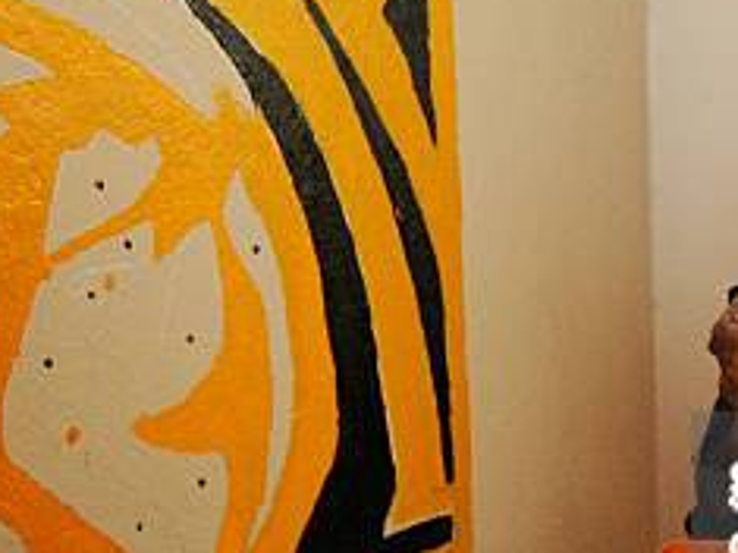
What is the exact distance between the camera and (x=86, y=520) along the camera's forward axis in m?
1.39

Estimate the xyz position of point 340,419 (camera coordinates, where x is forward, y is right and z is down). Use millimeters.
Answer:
(1656, -31, 162)

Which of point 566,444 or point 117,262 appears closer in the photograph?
point 117,262

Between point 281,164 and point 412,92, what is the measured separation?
26 cm

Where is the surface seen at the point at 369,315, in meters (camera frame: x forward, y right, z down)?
(1.70, 0.00, 0.05)

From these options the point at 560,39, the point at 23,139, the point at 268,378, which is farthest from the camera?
the point at 560,39

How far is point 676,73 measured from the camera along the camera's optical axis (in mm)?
2245

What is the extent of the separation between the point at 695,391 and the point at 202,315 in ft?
3.47

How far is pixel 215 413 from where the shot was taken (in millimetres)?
1502

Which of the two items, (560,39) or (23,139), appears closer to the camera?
(23,139)

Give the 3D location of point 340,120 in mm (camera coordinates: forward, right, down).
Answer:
(1647, -30, -174)

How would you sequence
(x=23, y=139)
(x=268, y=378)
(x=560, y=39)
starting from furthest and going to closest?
1. (x=560, y=39)
2. (x=268, y=378)
3. (x=23, y=139)

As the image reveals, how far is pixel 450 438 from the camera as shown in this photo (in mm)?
1832

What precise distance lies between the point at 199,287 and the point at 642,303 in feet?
3.24

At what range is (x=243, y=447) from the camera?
1535 mm

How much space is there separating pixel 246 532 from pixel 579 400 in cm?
73

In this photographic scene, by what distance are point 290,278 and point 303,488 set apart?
0.76 ft

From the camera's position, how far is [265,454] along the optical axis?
1559 millimetres

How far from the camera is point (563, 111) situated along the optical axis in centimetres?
206

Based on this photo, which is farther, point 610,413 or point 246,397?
point 610,413

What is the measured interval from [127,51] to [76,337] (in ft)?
0.89

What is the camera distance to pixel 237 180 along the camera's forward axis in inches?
59.6

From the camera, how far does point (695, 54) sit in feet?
7.30
